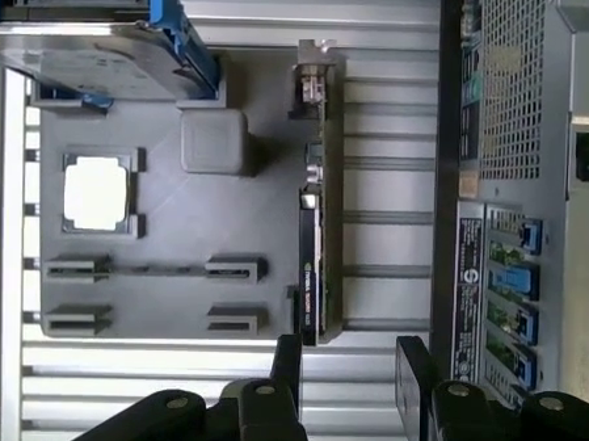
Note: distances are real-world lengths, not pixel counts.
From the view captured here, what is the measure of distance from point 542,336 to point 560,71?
0.373ft

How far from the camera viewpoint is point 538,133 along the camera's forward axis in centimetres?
22.9

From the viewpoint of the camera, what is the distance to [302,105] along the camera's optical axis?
1.143 ft

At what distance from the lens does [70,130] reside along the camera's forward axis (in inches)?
14.56

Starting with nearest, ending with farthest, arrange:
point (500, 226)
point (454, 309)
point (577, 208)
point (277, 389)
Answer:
point (277, 389) → point (577, 208) → point (500, 226) → point (454, 309)

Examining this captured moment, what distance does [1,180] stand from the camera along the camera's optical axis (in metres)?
0.385

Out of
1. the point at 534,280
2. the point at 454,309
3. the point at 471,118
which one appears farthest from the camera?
the point at 454,309

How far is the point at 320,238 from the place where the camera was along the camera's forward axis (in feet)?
0.976

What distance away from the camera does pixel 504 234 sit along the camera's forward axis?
26.9cm

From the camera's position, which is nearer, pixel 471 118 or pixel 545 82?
pixel 545 82

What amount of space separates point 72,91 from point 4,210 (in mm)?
112

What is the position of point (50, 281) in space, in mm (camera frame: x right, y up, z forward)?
(-174, -43, 378)

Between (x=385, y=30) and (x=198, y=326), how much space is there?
0.251 m

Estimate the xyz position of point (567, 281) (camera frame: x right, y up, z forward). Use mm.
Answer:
(110, -25, 206)

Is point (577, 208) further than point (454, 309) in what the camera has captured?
No

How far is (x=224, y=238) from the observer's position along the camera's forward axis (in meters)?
0.373

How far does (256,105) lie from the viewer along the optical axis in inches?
14.36

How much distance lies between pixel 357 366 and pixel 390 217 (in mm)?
112

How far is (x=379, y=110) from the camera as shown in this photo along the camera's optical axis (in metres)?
0.369

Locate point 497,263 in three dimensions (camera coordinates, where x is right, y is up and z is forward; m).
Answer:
(0.130, -0.027, 0.328)

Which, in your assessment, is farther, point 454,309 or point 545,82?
point 454,309

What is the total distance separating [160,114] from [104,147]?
0.046 metres

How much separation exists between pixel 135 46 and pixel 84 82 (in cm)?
9.1
